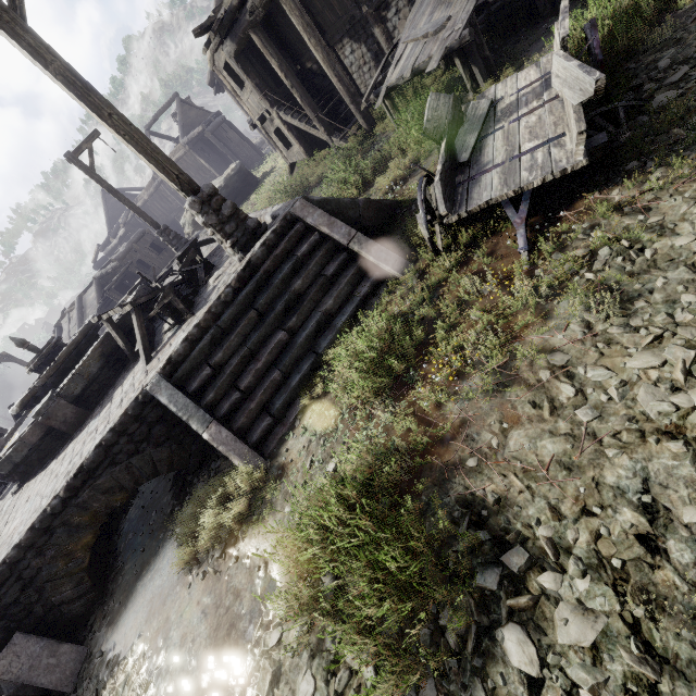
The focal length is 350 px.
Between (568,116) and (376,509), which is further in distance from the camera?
(568,116)

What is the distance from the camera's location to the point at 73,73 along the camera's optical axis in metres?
4.80

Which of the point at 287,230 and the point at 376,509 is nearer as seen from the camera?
the point at 376,509

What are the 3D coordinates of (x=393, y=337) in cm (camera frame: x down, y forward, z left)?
(-14, 473, -61)

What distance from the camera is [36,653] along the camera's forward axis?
502cm

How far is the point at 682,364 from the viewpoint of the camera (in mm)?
2393

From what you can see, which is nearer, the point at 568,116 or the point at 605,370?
the point at 605,370

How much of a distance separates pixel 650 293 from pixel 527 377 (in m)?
1.17

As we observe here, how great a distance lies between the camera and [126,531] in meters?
6.64

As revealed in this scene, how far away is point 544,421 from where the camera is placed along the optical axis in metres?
2.84

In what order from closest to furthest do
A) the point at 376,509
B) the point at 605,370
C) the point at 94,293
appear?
the point at 605,370 < the point at 376,509 < the point at 94,293

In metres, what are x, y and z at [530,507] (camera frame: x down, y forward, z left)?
(1.17, 2.55, -1.34)

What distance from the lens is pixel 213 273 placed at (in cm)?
760

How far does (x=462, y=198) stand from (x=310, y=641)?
5001 millimetres

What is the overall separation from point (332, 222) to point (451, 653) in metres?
5.41

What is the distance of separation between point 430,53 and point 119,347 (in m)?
9.46

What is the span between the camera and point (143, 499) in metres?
6.98

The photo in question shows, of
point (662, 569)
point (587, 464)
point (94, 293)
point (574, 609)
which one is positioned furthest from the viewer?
point (94, 293)

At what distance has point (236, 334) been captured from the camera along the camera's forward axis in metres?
5.50

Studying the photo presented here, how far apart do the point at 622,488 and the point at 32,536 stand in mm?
7186

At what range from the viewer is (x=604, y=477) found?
7.78 feet

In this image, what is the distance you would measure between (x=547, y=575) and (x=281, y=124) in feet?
55.5

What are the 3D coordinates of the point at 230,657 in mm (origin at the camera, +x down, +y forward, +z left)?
(3112, 3500, 1187)
